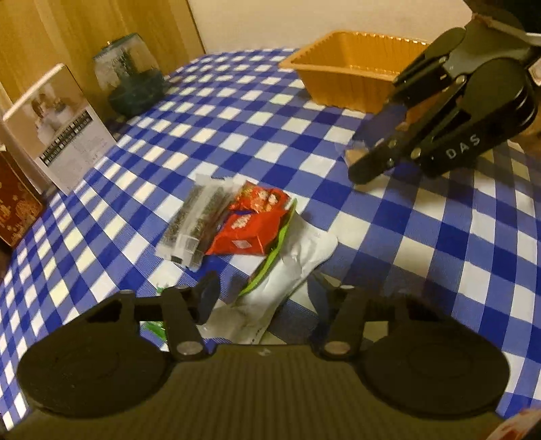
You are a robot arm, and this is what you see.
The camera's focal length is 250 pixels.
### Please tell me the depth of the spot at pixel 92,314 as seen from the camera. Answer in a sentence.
As far as I can tell, the spot at pixel 92,314 is 69 mm from the camera.

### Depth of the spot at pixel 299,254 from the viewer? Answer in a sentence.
Seen from the camera, the spot at pixel 299,254 lies at a depth of 174 mm.

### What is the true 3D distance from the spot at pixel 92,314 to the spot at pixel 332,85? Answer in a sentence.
The Euclidean distance from the spot at pixel 92,314 to the spot at pixel 332,85 measures 299 mm.

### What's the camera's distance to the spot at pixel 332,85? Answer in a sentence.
Relative to the camera, the spot at pixel 332,85 sits at a depth of 258 mm.

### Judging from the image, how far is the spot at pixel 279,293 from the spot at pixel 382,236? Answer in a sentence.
The distance of the spot at pixel 279,293 from the spot at pixel 382,236 is about 89 mm.

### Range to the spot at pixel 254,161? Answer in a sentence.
The depth of the spot at pixel 254,161 is 260 mm.

